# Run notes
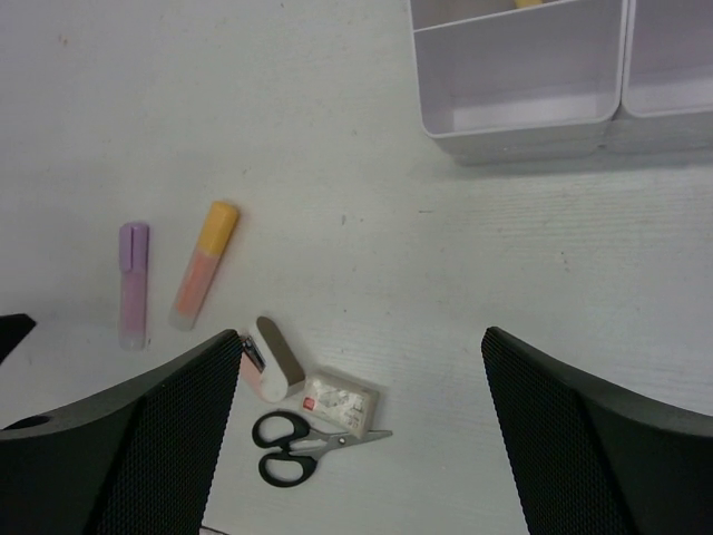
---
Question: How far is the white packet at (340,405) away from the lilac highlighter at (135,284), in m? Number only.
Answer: 0.227

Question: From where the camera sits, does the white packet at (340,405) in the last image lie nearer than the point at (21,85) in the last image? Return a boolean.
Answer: true

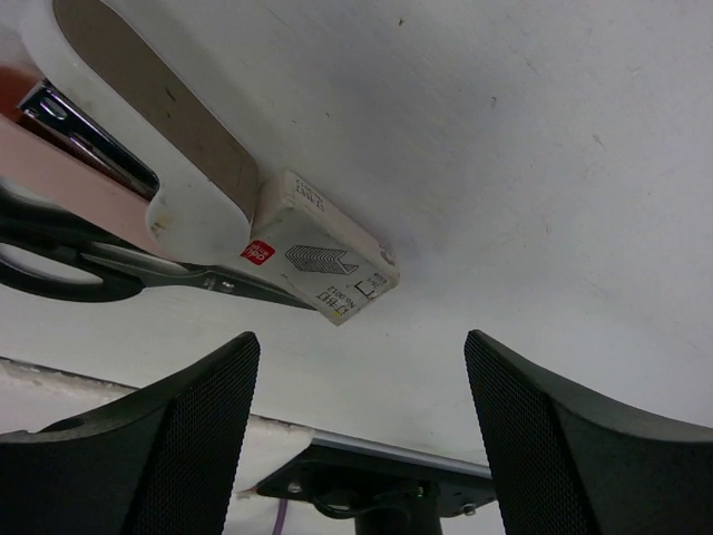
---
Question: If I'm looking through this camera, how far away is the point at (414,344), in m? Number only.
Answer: 0.208

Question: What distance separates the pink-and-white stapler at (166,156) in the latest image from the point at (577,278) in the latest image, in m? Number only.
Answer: 0.161

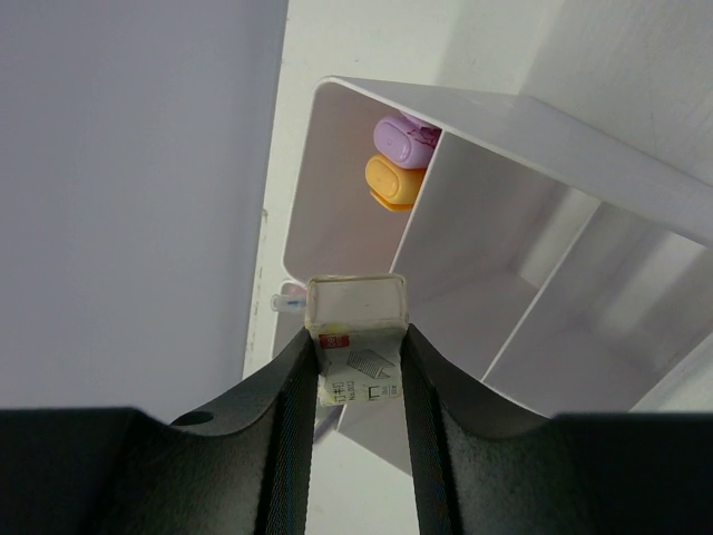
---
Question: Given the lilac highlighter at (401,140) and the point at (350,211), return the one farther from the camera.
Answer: point at (350,211)

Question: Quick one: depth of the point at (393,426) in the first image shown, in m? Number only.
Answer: 0.314

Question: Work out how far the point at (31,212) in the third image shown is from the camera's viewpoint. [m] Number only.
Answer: 0.397

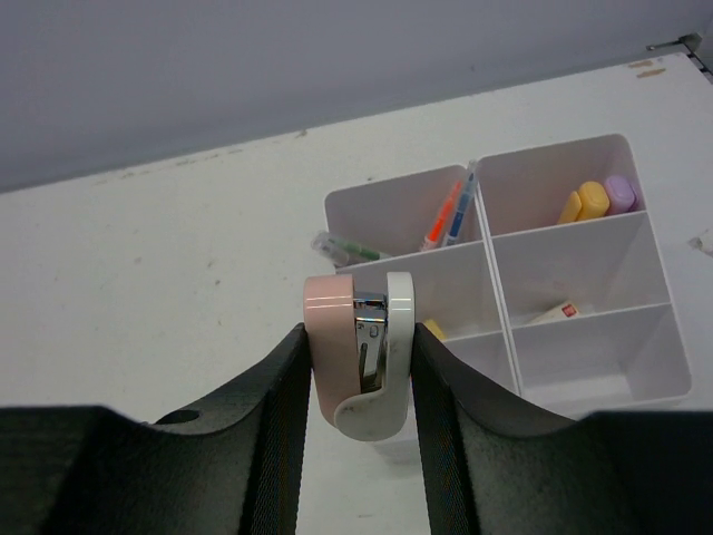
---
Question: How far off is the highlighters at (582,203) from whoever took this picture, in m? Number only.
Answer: 0.263

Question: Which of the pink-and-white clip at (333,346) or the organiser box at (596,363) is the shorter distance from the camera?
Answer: pink-and-white clip

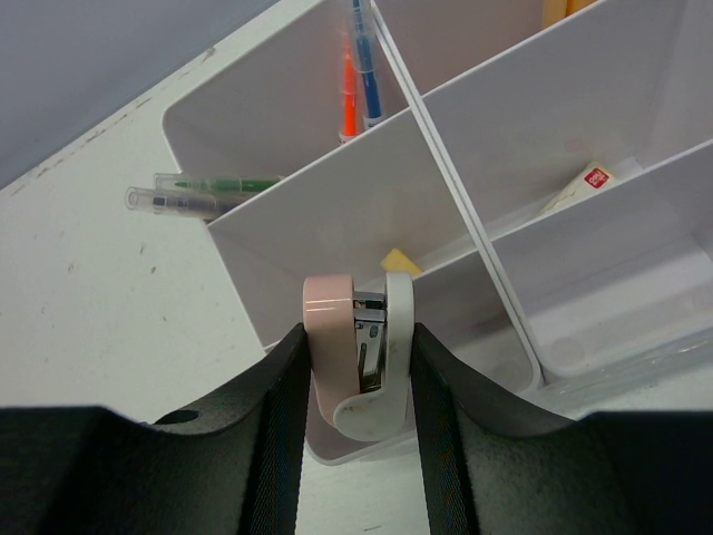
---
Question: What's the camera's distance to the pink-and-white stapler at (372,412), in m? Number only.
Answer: 0.156

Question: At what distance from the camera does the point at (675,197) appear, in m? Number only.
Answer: 0.155

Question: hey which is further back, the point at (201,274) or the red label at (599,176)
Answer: point at (201,274)

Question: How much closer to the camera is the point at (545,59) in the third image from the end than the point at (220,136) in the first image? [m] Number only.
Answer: 0.148

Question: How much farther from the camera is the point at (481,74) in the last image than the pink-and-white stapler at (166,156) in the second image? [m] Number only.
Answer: 0.051

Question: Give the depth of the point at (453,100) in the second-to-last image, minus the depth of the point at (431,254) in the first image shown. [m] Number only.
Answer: 0.212

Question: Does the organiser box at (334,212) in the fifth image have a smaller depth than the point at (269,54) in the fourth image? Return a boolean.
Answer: true

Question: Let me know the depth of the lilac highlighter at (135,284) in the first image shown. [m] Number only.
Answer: 0.400

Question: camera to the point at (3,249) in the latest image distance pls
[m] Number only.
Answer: 0.454

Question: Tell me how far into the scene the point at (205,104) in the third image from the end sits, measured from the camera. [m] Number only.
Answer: 0.434

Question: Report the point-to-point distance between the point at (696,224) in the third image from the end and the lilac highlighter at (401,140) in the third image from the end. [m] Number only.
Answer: 0.098

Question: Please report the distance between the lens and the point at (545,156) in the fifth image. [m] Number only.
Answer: 0.199

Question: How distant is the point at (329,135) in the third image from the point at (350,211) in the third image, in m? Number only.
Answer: 0.038

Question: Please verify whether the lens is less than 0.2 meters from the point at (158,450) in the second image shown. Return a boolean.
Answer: true

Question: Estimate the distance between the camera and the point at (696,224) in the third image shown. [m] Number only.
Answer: 0.135

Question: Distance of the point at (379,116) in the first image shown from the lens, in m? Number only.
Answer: 0.319

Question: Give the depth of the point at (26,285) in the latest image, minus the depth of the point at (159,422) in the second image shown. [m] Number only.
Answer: 0.341

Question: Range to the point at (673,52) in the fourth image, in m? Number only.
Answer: 0.509

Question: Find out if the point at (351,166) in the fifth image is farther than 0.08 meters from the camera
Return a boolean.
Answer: true

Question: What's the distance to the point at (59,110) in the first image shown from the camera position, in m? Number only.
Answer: 0.454

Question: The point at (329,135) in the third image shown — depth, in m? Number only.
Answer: 0.176

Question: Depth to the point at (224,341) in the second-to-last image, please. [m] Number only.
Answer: 0.395

